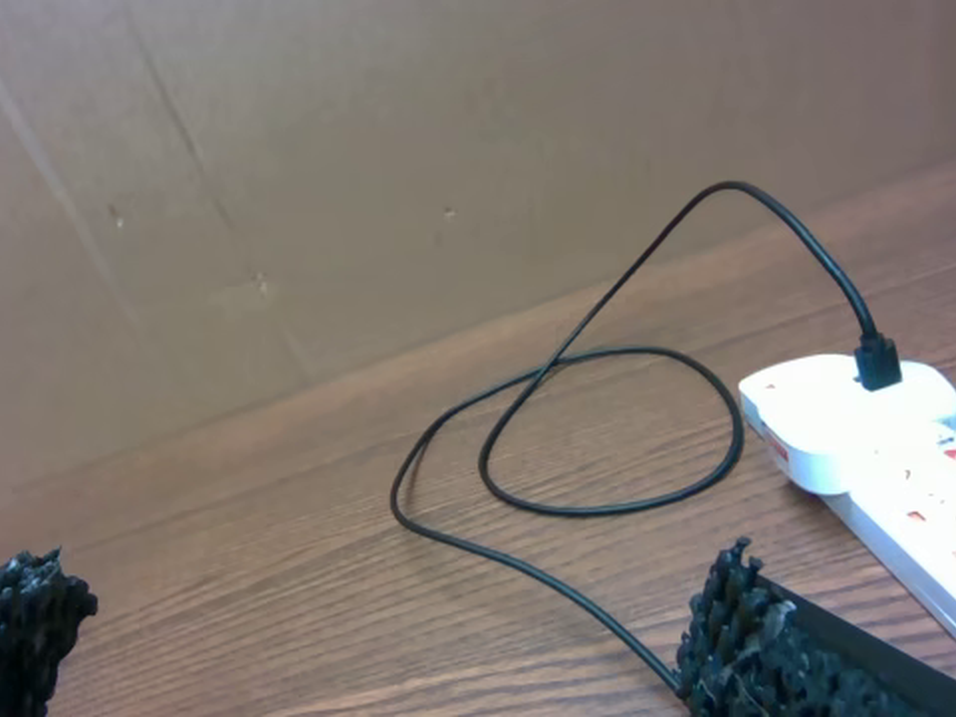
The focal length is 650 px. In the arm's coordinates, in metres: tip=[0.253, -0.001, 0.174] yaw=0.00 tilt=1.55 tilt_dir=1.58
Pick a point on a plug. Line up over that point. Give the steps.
Plug: pixel (875, 355)
Spot straight below the gripper: below the picture
Gap right in the picture ≈ 0.170 m
Gap up in the picture ≈ 0.171 m
Picture right, in the arm's axes = (cos(yaw), sin(yaw)) = (cos(0.00), sin(0.00)) = (1.000, 0.000)
Picture up, in the arm's axes = (-sin(yaw), cos(yaw)) = (0.000, 1.000)
Move = gap right * picture right + gap up * picture up = 0.170 * (1.000, 0.000) + 0.171 * (0.000, 1.000) = (0.170, 0.171) m
Target = tip + move = (0.253, -0.001) + (0.170, 0.171) = (0.423, 0.170) m
Length of the move = sqrt(0.170^2 + 0.171^2) = 0.241 m
Lined up to begin with (within 0.02 m)? 0.241 >= 0.02, so no
